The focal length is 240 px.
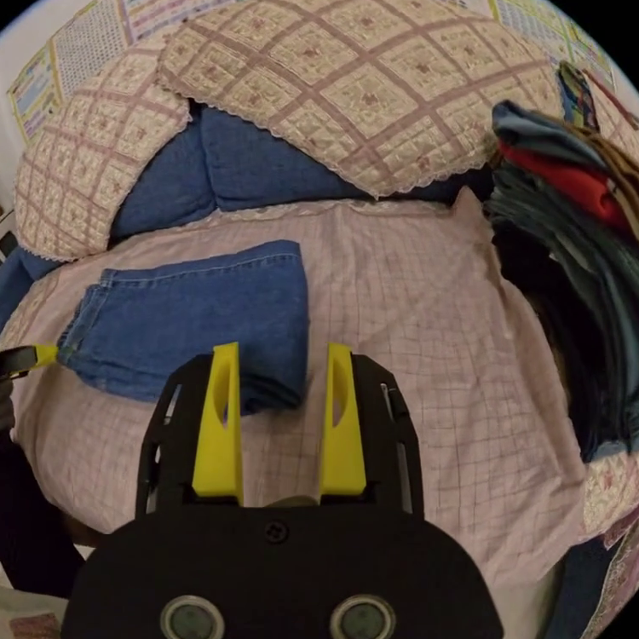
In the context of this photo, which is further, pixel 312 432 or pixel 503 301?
pixel 503 301

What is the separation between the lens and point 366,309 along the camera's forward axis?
0.309 m

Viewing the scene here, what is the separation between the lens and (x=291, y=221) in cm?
46.7

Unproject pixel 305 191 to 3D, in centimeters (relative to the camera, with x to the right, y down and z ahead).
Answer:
(-2.6, -28.9, 50.2)

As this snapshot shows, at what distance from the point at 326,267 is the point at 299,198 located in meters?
0.267

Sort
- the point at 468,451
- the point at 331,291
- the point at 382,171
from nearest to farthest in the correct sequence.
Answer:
the point at 468,451 < the point at 331,291 < the point at 382,171

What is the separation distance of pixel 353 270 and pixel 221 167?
417mm

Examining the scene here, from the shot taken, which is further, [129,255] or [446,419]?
[129,255]

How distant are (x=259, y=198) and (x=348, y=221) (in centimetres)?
23.0

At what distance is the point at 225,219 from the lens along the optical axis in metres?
0.539

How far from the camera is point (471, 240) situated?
0.393 metres

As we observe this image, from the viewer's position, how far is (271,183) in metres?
0.483

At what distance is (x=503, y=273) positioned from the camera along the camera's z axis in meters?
0.299

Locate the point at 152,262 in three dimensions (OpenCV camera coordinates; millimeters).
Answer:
(-363, -136, 440)

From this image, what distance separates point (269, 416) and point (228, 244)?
352 millimetres

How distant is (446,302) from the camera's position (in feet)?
1.025

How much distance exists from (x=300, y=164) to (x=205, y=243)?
0.834 ft

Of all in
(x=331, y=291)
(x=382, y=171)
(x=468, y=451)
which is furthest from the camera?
(x=382, y=171)

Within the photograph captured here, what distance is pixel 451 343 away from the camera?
270 millimetres

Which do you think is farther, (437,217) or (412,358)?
(437,217)

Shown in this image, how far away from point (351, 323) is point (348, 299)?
0.040 m

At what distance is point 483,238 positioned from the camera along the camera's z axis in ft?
1.223

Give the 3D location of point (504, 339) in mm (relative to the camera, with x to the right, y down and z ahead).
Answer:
(249, 18, 267)
